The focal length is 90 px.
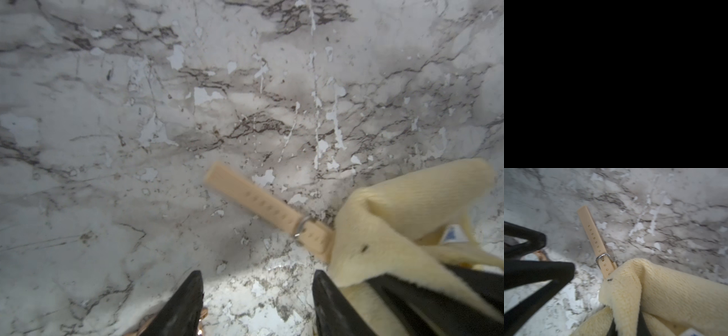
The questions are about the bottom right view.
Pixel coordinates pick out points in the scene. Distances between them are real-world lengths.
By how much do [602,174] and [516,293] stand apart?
0.630 ft

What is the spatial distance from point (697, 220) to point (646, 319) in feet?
0.33

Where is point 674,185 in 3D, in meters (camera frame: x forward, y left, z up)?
(0.095, -0.063, 0.066)

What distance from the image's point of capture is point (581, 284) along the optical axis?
0.12 m

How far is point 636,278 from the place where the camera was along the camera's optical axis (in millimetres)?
81

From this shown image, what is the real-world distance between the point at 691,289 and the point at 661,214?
2.87 inches

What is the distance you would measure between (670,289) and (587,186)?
14.3cm

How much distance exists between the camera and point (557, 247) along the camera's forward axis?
0.431ft

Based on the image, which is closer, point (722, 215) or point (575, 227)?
point (722, 215)

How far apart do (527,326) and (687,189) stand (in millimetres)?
255

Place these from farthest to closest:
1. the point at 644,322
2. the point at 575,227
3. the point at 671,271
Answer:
the point at 575,227
the point at 671,271
the point at 644,322

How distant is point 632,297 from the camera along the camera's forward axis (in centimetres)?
7.2

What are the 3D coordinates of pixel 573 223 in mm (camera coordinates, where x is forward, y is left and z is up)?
(126, 54, 33)

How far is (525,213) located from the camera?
147 mm

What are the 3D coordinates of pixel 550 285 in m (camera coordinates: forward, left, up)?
(0.072, 0.046, -0.022)

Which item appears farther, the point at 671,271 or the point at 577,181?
the point at 577,181

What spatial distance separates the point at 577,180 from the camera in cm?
12.7

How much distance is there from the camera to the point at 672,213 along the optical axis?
3.72 inches

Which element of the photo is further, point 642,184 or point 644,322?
point 642,184

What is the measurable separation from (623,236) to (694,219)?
74 mm

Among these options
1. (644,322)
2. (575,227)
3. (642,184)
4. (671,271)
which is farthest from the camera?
(575,227)

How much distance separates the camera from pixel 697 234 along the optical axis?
0.287 feet

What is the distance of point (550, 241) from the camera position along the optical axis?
5.28 inches
